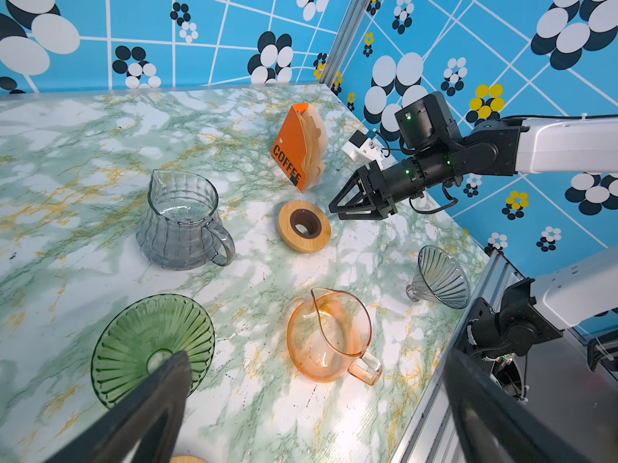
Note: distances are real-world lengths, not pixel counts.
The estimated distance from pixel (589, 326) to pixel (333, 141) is 772 mm.
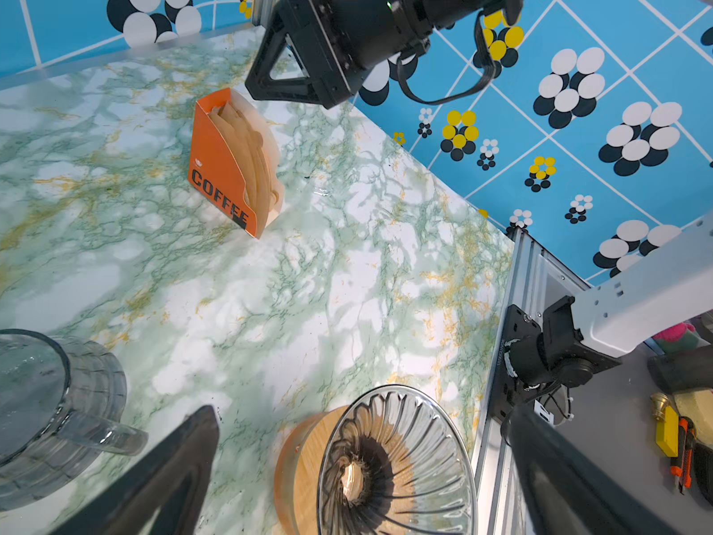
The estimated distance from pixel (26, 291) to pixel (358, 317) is 336 mm.
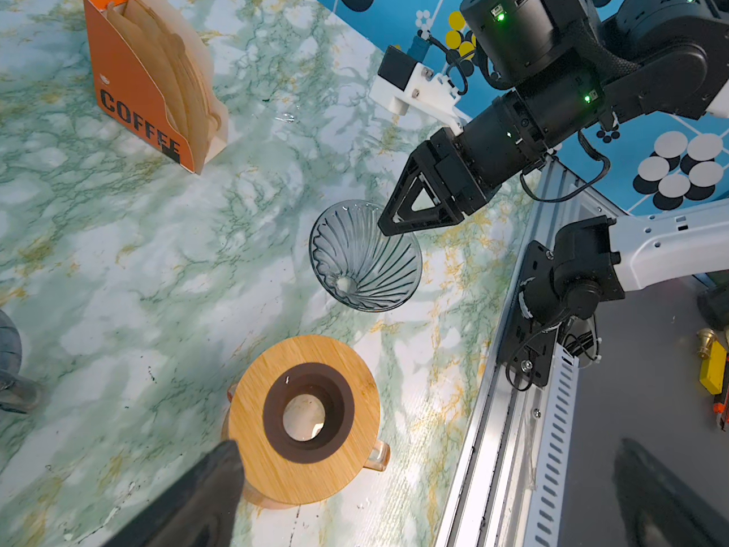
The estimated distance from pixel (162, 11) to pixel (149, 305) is 255 mm.
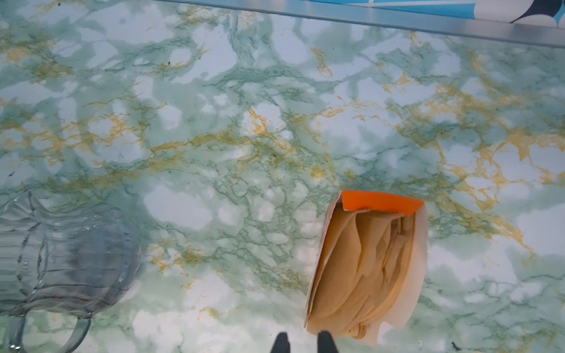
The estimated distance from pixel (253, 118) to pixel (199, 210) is 116 mm.
